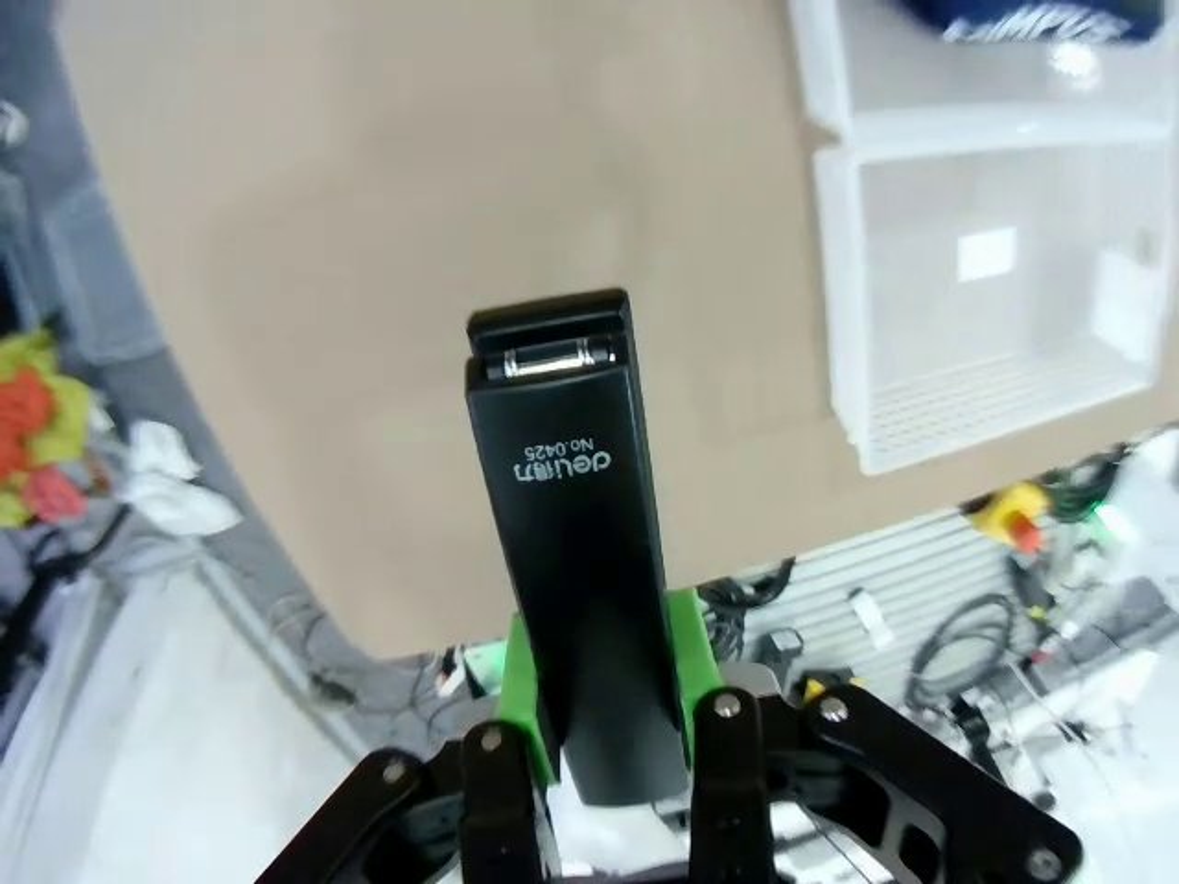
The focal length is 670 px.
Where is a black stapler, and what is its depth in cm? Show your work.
Pixel: (573, 555)
Endpoints: (508, 563), (659, 541)
Span in pixels = sqrt((659 - 508)**2 + (563 - 541)**2) = 153 px
Actual span ~ 2.7 cm
Depth = focal length * actual span / span in pixels = 670 * 2.7 / 153 = 11.8 cm
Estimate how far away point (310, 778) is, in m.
1.722
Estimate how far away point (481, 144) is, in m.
0.352
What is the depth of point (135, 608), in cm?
143.3
